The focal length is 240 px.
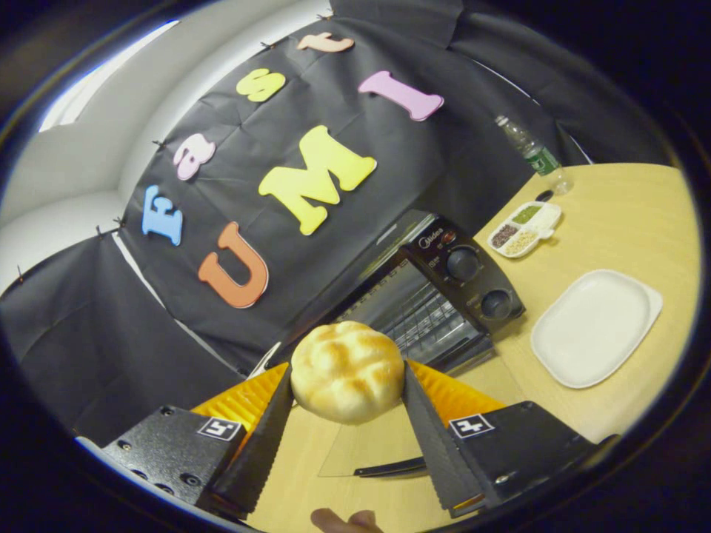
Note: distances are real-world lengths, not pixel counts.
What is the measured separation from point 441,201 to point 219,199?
812mm

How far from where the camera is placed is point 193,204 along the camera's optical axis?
794 mm

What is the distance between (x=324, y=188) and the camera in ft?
2.404

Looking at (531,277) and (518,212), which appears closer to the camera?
(531,277)

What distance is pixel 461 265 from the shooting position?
23.4 cm

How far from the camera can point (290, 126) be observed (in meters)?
0.698

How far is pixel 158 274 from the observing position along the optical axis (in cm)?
86.9

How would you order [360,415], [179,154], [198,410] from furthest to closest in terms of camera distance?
[179,154], [360,415], [198,410]

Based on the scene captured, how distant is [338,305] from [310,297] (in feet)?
1.874

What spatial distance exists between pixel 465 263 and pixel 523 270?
0.183 m

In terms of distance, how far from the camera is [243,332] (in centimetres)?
89.8

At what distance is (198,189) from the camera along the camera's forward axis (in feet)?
2.558

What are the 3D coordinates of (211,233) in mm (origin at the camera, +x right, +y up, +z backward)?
(-579, 154, -816)

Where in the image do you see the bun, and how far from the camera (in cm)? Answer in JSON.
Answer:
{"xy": [346, 370], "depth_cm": 11.6}

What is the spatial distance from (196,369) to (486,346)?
1055 millimetres

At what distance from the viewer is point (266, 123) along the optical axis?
0.701m

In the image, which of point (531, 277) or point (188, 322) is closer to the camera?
point (531, 277)

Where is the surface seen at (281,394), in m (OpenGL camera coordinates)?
(-0.038, -0.076, -0.102)

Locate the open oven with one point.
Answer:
[421, 311]
